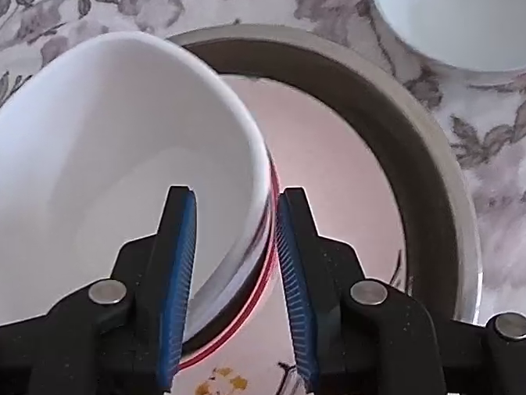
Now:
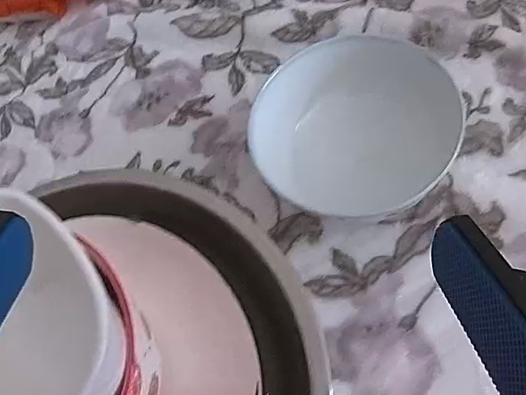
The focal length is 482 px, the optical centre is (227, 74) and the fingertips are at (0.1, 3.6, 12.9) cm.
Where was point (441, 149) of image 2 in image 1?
out of view
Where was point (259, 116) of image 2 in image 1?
out of view
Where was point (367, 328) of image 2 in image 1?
[490, 201]
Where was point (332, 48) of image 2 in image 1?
out of view
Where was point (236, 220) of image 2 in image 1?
[371, 73]
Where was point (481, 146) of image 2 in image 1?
out of view
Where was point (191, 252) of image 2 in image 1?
[324, 109]
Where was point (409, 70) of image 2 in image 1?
out of view
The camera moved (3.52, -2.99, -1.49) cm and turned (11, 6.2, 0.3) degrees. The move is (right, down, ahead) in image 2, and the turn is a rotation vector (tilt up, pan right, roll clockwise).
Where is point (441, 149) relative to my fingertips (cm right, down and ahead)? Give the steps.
Same point in image 1: out of view, so can't triangulate
Estimated depth: about 22.8 cm
Right of the camera: about 11.0 cm
Down from the camera: about 3.9 cm
Offset = (right, down, depth) - fingertips = (11.0, 3.9, 22.8) - (0.1, 3.6, 12.9) = (10.9, 0.3, 9.9) cm
Would closing now pinch that exact spot? no
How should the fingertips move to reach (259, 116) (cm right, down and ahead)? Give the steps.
Same point in image 1: out of view, so can't triangulate
Estimated depth: about 26.4 cm
Right of the camera = (x - centre x) * depth / focal length = (259 - 227) * 26.4 / 482 = 1.8 cm
Down from the camera = (y - centre y) * depth / focal length = (116 - 74) * 26.4 / 482 = 2.3 cm
Offset = (right, down, depth) - fingertips = (1.8, 2.3, 26.4) - (0.1, 3.6, 12.9) = (1.7, -1.3, 13.5) cm
Would closing now pinch that exact spot? no
